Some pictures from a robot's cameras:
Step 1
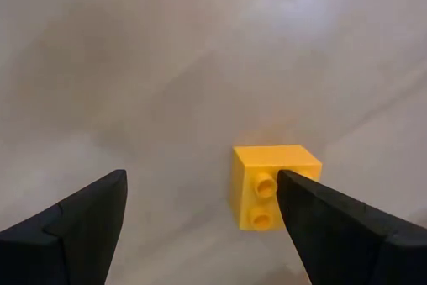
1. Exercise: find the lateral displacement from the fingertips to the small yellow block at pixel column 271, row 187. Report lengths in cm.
2.7 right
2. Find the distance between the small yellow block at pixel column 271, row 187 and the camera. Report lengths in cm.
11.0
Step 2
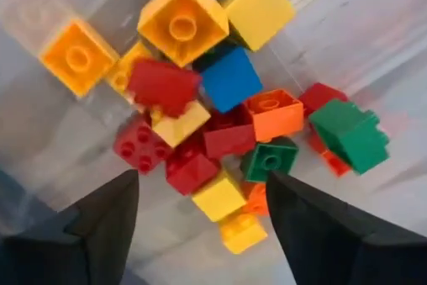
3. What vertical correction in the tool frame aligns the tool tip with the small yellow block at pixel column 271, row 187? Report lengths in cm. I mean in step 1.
0.2 down
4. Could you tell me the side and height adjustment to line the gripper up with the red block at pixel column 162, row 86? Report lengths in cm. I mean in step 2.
2.0 left and 3.0 up
